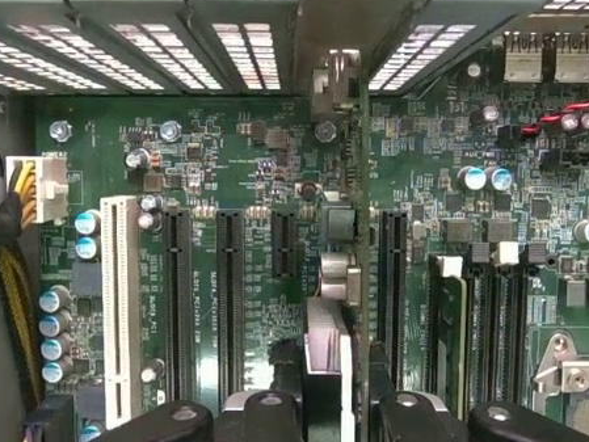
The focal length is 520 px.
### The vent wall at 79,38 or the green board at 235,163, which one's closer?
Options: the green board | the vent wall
the vent wall

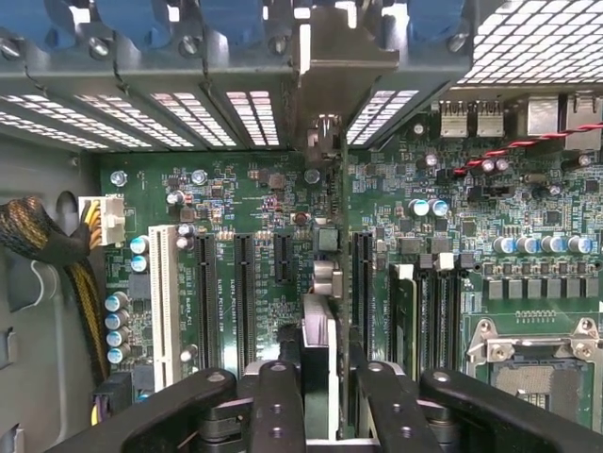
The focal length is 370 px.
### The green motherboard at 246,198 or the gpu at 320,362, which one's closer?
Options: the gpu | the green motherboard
the gpu

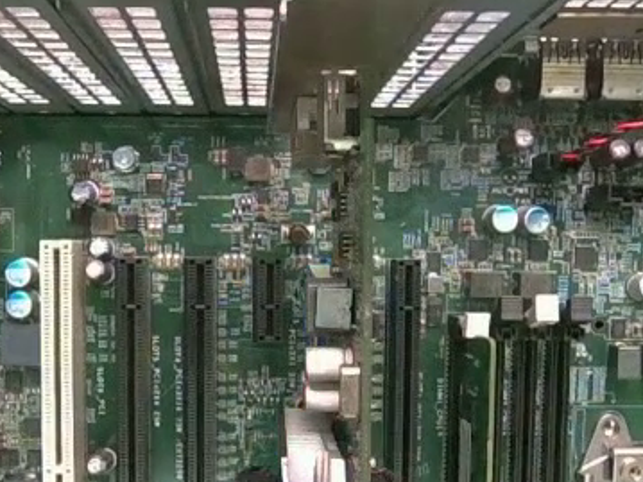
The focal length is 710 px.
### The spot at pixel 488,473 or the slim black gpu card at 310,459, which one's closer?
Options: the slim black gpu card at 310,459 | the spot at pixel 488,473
the slim black gpu card at 310,459

